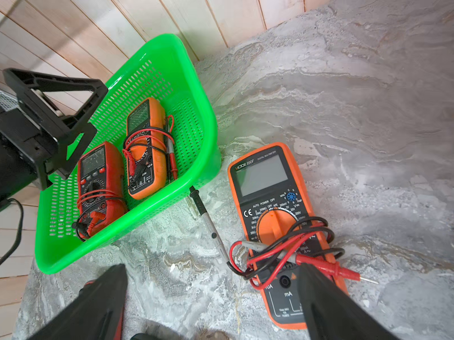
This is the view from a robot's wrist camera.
**Question:** If a spotlight sweeping sideways lit the Victor multimeter at (270,205) first and then the red multimeter at (101,183), which way was it moving, left or right?
A: right
B: left
**Answer:** B: left

**Question:** If the camera fired its flash, would the red multimeter at (101,183) catch more of that light than the Victor multimeter at (270,205)?
A: yes
B: no
**Answer:** B: no

**Question:** Sweeping your eyes across this photo in one direction, from which side, left or right, should you start so that the Victor multimeter at (270,205) is seen before the red multimeter at (101,183)?
A: right
B: left
**Answer:** A: right

